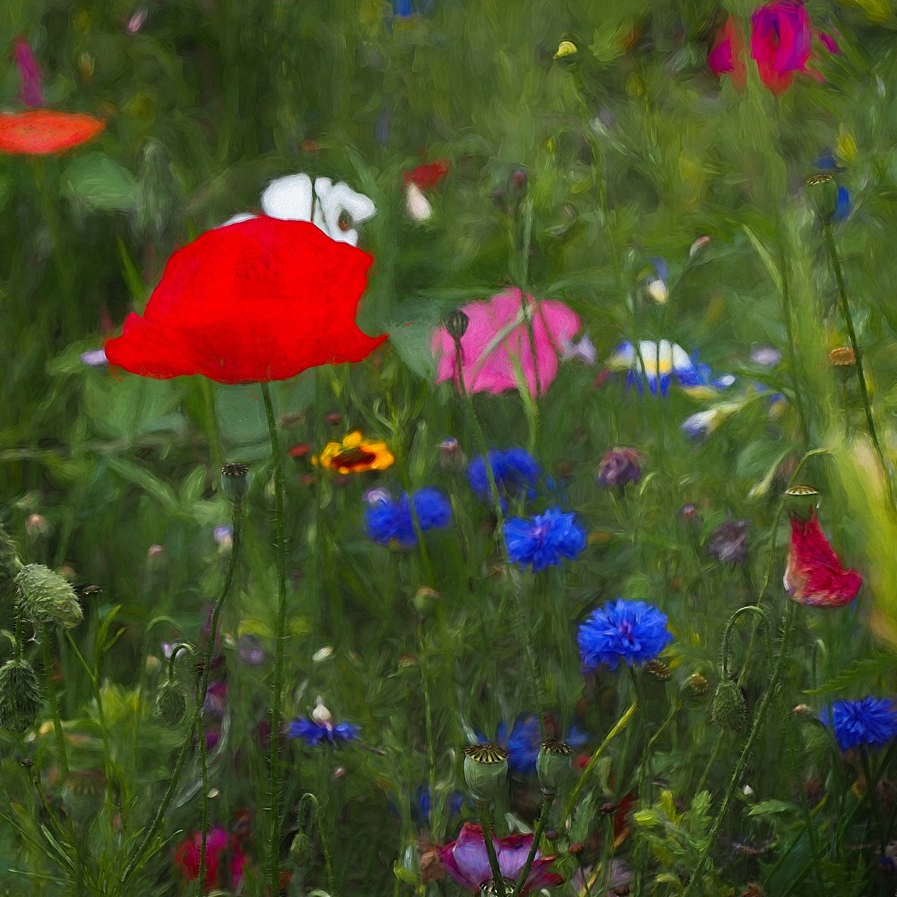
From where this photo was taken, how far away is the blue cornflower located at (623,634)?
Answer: It's about 559 mm away.
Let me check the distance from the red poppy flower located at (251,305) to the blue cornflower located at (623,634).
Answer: About 169 mm apart.
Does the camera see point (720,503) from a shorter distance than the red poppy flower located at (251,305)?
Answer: no
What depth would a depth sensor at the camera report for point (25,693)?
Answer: 487 mm or so.
